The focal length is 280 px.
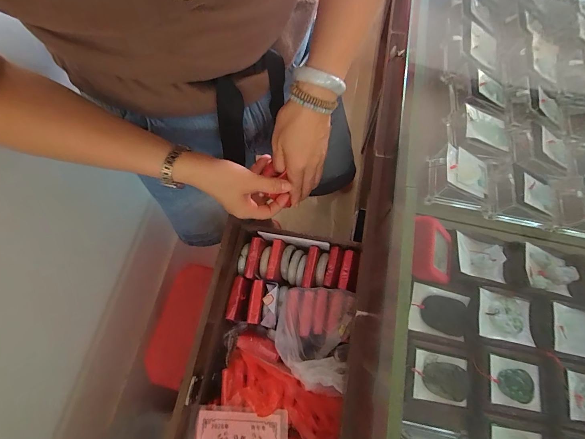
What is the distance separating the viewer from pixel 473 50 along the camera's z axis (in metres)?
0.444

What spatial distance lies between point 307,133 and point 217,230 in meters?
0.419

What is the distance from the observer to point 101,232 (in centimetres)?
58.8

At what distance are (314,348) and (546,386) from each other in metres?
0.316

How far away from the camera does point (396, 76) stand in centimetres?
56.1

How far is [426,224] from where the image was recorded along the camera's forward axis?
0.312m

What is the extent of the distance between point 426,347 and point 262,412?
259 mm

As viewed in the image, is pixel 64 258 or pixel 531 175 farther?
pixel 64 258

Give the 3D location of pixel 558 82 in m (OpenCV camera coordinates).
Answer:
(0.450, -0.231, 0.473)

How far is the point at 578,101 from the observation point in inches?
17.33

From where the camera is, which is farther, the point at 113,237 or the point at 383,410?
the point at 113,237

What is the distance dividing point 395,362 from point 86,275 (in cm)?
58.3

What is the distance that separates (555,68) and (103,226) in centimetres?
88.3

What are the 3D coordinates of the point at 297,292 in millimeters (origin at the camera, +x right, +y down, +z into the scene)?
(11, 133, 517)

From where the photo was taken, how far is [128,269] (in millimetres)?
655

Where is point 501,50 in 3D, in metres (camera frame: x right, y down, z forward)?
(0.366, -0.295, 0.490)

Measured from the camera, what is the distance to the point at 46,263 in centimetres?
49.9

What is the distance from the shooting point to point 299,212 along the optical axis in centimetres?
127.3

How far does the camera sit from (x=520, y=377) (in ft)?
1.039

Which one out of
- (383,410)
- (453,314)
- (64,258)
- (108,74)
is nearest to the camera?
(383,410)

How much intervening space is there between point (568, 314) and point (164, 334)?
726 mm

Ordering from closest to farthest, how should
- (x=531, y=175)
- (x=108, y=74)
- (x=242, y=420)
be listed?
(x=108, y=74), (x=531, y=175), (x=242, y=420)

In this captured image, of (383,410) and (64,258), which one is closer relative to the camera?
(383,410)
